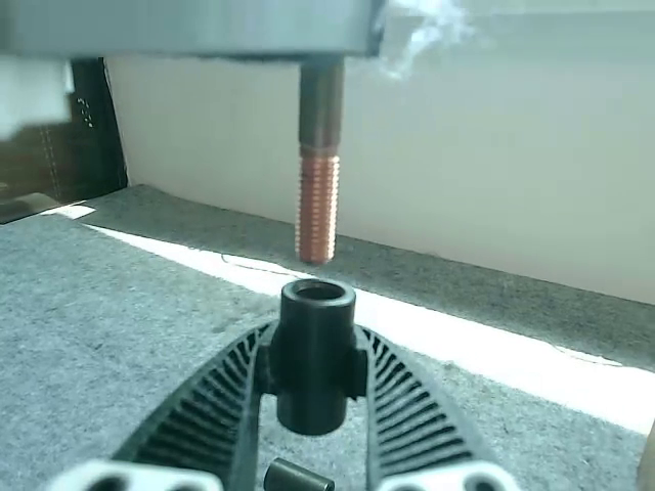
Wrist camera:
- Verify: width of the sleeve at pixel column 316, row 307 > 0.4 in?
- Yes.
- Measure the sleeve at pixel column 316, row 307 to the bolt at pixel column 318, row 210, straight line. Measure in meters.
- 0.024 m.
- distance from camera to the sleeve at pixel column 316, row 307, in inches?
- 4.4 in.
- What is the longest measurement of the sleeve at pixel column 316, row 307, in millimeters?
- 40 mm.
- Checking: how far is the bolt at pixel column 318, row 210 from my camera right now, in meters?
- 0.105 m.
